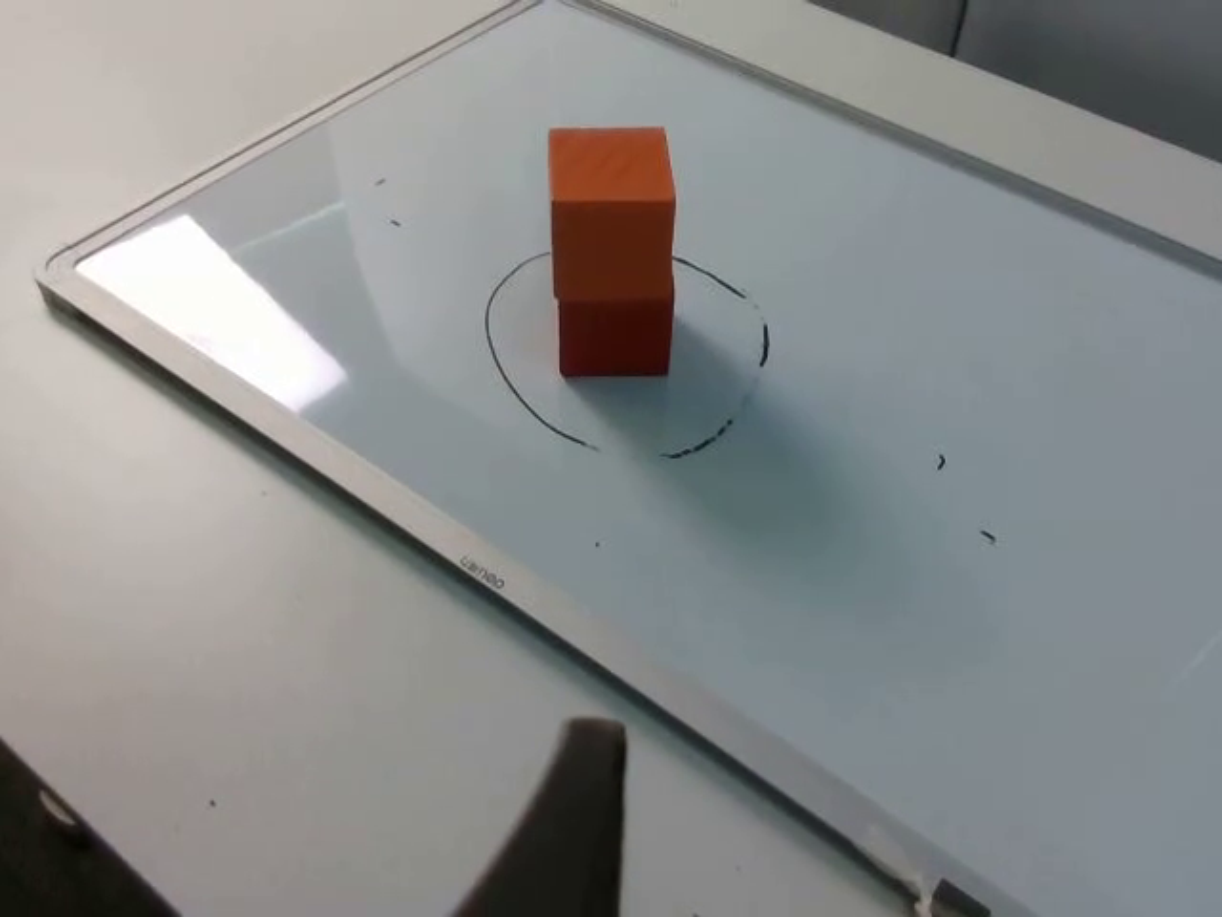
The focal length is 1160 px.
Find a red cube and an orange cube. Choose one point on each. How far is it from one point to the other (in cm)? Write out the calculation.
Red cube: pixel (615, 333), depth ≈ 50.9 cm
Orange cube: pixel (611, 207), depth ≈ 45.6 cm
Gap in the image plane ≈ 4.2 cm
Depth gap = 50.9 − 45.6 = 5.3 cm
Distance = √(gap in the image plane² + depth gap²) = √(4.2² + 5.3²) = 6.8 cm
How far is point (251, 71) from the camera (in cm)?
70.7
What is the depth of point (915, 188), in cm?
64.3
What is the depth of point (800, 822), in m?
0.402
